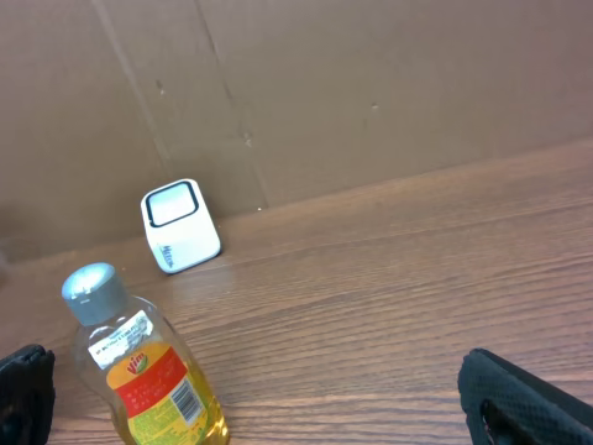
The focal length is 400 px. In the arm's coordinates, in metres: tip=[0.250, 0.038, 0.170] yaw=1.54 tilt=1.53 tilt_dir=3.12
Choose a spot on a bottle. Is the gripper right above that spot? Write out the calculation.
Bottle: at (136, 364)
Going straight down, the gripper lands: below the image
Error right in the image ~ -0.103 m
Error up in the image ~ 0.097 m
Image right, in the arm's axes = (cos(yaw), sin(yaw)) = (cos(1.54), sin(1.54)) = (0.031, 1.000)
Image up, in the arm's axes = (-sin(yaw), cos(yaw)) = (-1.000, 0.031)
Move = error right * image right + error up * image up = -0.103 * (0.031, 1.000) + 0.097 * (-1.000, 0.031) = (-0.100, -0.100) m
Target = tip + move = (0.250, 0.038) + (-0.100, -0.100) = (0.150, -0.062) m
Length of the move = sqrt((-0.100)**2 + (-0.100)**2) = 0.141 m
Lined up (within 0.02 m)? 0.141 >= 0.02, so no
